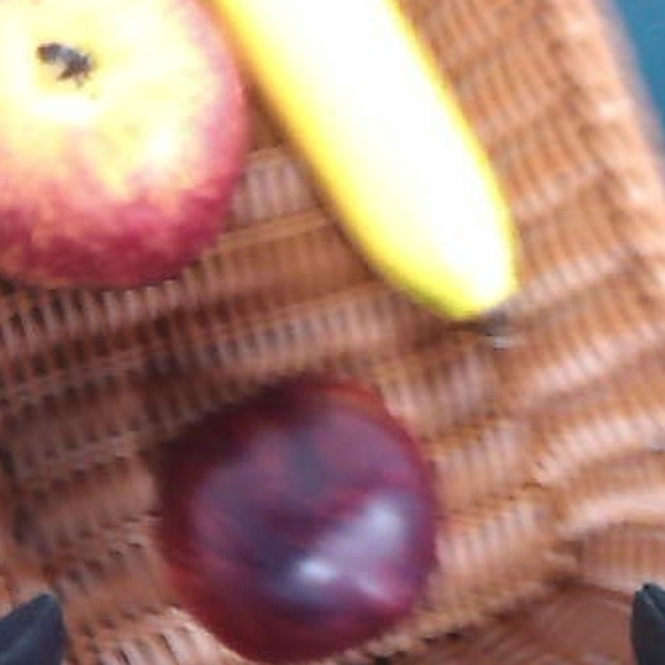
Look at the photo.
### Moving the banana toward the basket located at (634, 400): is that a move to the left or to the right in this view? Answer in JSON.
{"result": "right"}

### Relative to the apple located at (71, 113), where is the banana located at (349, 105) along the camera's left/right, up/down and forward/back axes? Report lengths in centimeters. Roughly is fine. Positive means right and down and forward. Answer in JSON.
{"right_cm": 5, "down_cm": -1, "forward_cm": 4}

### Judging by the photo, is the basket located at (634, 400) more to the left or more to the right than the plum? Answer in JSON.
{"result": "right"}

